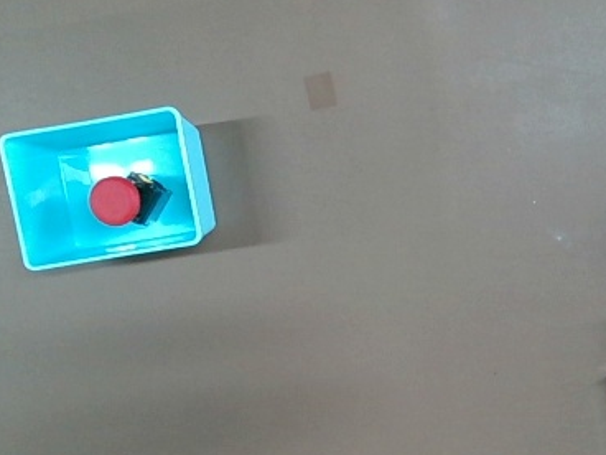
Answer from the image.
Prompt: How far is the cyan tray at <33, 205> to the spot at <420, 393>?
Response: ~36.5 cm

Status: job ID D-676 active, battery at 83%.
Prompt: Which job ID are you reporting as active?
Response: The active job ID is D-676.

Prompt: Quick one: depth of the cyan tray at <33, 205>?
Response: ~55.2 cm

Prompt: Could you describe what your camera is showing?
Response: A bright blue open bin holding a red-capped push button with a black base sits on a plain brownish-grey surface.

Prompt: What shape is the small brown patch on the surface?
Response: Roughly square.

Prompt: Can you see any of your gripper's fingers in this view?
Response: No, none are visible.

